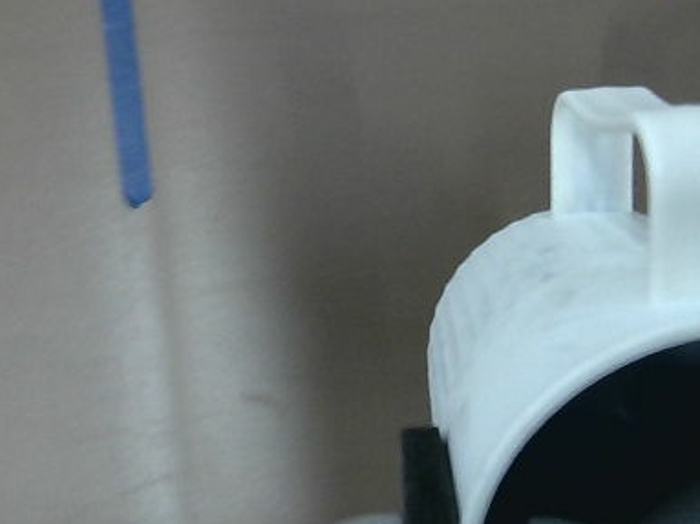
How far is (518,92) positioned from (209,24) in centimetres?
9.4

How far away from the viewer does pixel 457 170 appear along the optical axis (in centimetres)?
25.2

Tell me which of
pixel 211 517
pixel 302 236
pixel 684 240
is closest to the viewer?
pixel 684 240

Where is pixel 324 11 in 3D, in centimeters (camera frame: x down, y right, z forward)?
(-7.4, -0.8, 24.6)

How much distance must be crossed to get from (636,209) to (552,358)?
92 mm

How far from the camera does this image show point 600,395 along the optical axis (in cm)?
22.5

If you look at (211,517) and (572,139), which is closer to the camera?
(572,139)

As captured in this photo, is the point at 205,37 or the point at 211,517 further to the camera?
the point at 211,517

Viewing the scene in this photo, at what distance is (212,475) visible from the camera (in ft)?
0.94

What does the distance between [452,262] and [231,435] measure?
0.09 meters

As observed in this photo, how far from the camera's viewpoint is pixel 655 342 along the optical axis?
0.13m

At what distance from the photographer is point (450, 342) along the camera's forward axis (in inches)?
7.68

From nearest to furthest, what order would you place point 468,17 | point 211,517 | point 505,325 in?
1. point 505,325
2. point 468,17
3. point 211,517

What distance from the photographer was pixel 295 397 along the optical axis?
0.903 ft

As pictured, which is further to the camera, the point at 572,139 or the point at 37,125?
the point at 37,125

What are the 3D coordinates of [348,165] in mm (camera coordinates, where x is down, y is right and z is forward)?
(-29, -1, 256)

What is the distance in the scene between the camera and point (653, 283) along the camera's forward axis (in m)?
0.14

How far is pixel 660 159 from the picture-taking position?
0.439 ft

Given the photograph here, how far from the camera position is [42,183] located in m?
0.27

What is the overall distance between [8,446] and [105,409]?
0.04m

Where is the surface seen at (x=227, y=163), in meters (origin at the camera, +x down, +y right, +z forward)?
(-0.030, -0.038, 0.260)

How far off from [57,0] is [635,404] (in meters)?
0.20

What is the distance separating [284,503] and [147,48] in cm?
15.2
